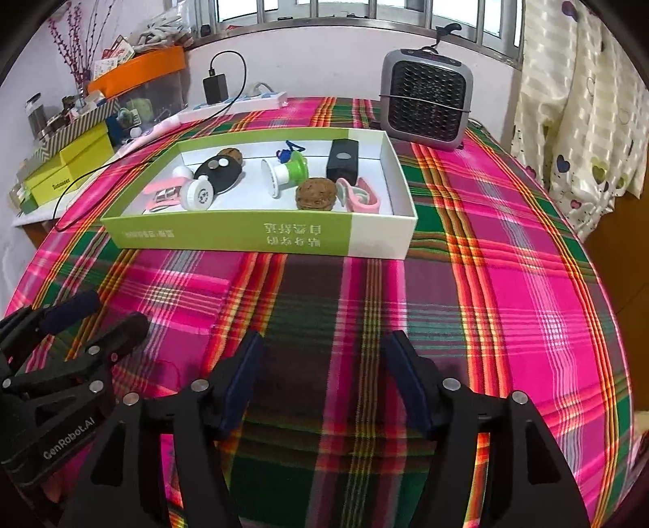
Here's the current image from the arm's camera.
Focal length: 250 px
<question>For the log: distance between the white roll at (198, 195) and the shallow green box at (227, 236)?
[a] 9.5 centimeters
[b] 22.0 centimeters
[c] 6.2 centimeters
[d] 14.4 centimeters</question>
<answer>c</answer>
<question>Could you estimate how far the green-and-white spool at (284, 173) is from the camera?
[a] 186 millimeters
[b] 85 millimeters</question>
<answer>a</answer>
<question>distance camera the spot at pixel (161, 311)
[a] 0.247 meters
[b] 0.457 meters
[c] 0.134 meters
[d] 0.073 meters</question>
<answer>c</answer>
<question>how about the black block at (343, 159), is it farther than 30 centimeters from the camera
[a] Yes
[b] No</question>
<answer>b</answer>
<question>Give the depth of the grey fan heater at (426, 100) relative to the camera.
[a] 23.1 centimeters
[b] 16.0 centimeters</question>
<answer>a</answer>
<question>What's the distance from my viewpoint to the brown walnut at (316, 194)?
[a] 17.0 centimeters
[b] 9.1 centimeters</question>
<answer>a</answer>
